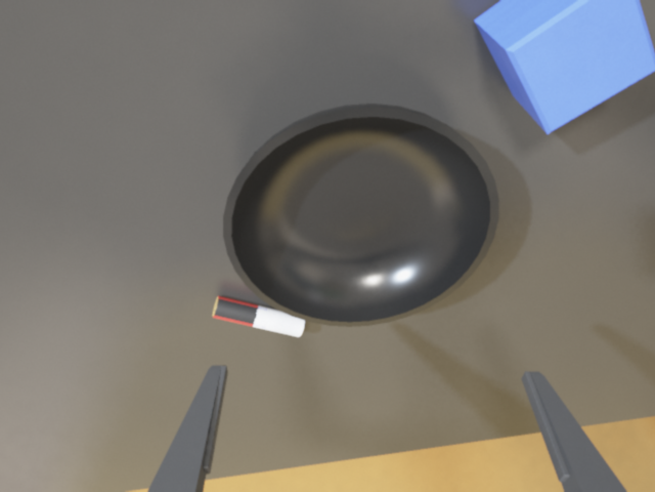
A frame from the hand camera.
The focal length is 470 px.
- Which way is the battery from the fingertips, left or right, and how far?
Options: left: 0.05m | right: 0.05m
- left: 0.05m
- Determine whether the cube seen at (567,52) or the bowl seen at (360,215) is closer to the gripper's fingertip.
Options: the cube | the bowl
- the bowl
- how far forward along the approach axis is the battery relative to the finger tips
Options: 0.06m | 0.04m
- 0.06m
